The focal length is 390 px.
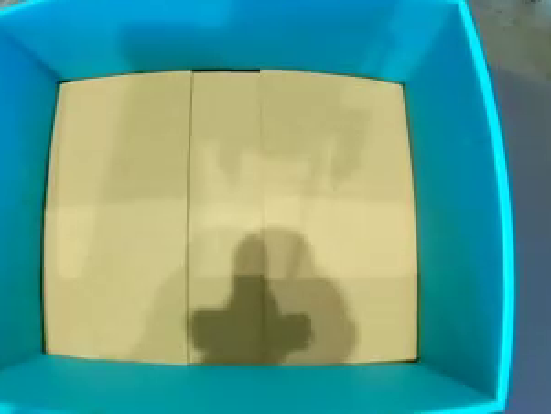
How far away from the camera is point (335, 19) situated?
28.8 cm

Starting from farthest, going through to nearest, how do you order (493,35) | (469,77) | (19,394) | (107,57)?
(493,35) → (107,57) → (469,77) → (19,394)

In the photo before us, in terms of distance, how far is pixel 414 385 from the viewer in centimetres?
25.1

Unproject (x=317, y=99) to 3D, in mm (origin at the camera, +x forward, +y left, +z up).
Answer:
(367, -41, 105)

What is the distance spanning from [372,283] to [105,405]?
9.64 inches

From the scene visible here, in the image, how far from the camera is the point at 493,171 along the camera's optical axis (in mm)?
228

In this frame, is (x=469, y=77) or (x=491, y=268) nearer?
(x=491, y=268)

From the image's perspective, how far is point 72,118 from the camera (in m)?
0.347

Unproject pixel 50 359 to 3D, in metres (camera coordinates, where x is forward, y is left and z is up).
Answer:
(0.288, 0.205, -0.132)

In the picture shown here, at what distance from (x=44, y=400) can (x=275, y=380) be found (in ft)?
0.561

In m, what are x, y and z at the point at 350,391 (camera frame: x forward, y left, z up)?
(0.245, -0.054, -0.126)

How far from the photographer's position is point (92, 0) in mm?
239

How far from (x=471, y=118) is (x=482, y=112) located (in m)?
0.016

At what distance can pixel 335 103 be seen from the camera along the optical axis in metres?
0.368

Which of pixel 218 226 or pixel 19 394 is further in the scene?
pixel 218 226

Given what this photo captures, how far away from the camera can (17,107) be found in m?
0.278

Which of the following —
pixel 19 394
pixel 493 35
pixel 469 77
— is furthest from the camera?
pixel 493 35

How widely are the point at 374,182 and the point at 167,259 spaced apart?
0.202 meters

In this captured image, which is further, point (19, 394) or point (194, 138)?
point (194, 138)

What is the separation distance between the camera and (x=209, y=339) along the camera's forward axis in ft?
1.049

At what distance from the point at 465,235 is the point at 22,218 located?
36.5cm

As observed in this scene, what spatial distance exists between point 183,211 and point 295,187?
4.01 inches

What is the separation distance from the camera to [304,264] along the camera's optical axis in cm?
33.8
